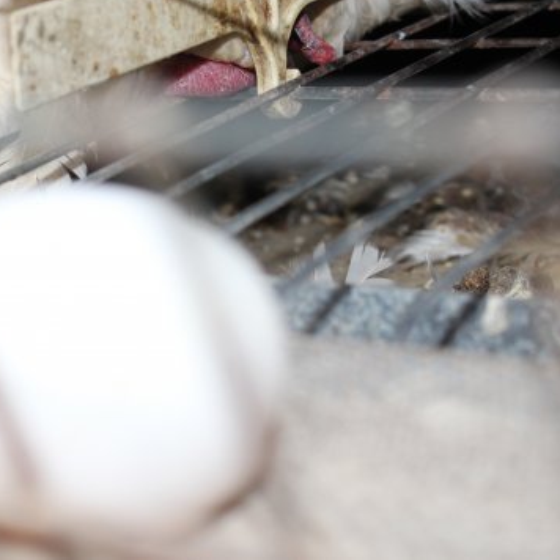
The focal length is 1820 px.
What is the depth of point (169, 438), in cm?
24.3
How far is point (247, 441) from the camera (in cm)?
24.9
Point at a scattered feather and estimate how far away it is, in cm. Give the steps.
Location: (356, 268)
Edge pixels: (313, 269), (394, 263)
Apparent span = √((394 − 313)² + (269 − 263)²) = 81 px
Real span ≈ 2.0 cm
Depth = focal length × real span / apparent span = 1820 × 2.0 / 81 = 44.9 cm
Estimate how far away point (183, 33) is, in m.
0.420
